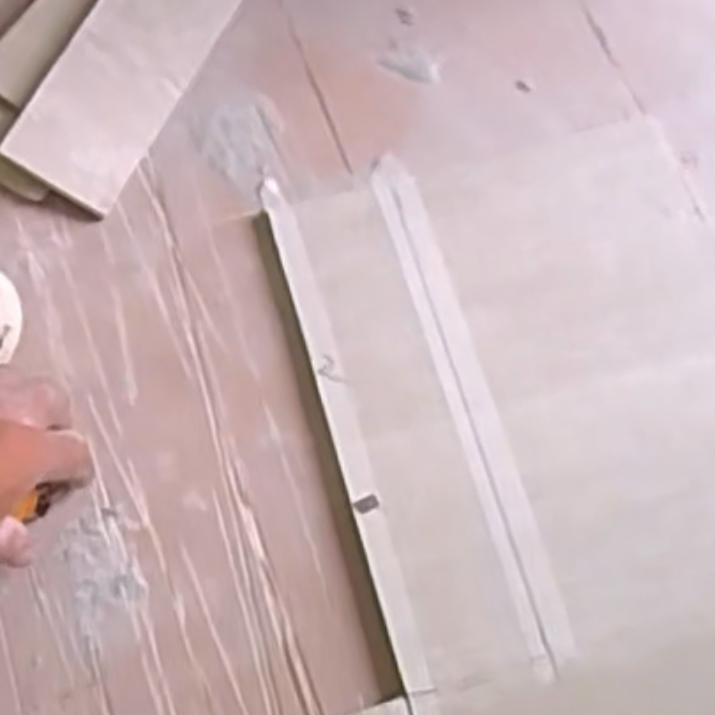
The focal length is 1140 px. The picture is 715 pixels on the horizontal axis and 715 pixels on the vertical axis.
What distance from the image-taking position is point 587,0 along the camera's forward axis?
73.6 cm

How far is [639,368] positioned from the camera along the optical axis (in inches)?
25.41

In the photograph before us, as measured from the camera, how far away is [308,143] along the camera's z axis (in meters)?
0.697

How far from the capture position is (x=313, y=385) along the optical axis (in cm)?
63.8

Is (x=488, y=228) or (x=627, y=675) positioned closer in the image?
(x=627, y=675)

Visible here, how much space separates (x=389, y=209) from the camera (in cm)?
66.1

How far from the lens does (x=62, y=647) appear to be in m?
0.593

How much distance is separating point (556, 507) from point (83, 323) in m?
0.282

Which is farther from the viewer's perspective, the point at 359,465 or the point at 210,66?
the point at 210,66

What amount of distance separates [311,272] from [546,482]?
0.175 metres

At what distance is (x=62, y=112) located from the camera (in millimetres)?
664

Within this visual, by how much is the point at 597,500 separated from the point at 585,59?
0.286 meters

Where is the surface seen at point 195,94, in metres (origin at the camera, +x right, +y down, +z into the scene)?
(-0.102, -0.165, 0.699)

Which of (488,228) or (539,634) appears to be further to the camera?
(488,228)

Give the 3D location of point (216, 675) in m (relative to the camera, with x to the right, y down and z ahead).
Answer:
(-0.073, 0.162, 0.594)

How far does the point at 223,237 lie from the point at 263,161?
0.183ft

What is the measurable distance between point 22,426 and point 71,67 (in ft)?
0.822

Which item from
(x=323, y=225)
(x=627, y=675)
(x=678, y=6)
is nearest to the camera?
(x=627, y=675)

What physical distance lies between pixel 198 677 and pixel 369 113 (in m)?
0.346

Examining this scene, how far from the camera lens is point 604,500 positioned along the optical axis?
0.617m

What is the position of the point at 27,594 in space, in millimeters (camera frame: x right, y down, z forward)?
(-173, 123, 599)

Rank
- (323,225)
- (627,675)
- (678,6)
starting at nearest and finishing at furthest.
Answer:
(627,675) → (323,225) → (678,6)

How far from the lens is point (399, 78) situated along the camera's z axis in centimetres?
71.3
